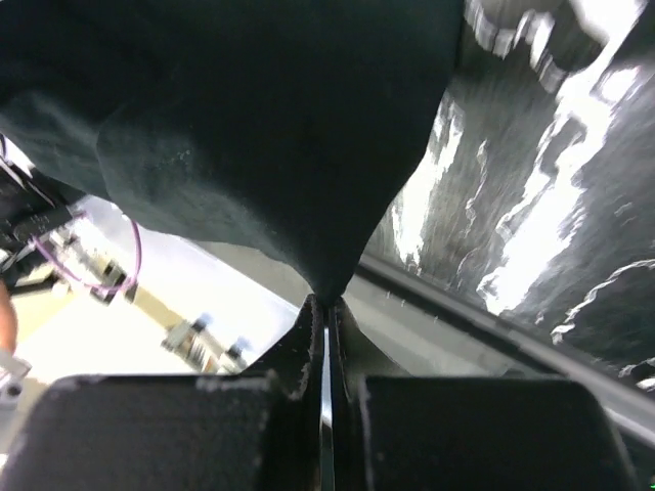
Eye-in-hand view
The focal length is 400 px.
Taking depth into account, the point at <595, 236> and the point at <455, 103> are 0.083 m apart.
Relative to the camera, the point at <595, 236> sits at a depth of 0.171 m.
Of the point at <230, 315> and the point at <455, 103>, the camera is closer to the point at <455, 103>.
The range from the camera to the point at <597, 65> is 0.128 m.
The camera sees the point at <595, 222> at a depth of 0.166 m.
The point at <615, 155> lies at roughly 0.144 m from the camera.
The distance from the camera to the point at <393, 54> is 0.154 m.
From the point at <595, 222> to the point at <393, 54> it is 0.108 m.
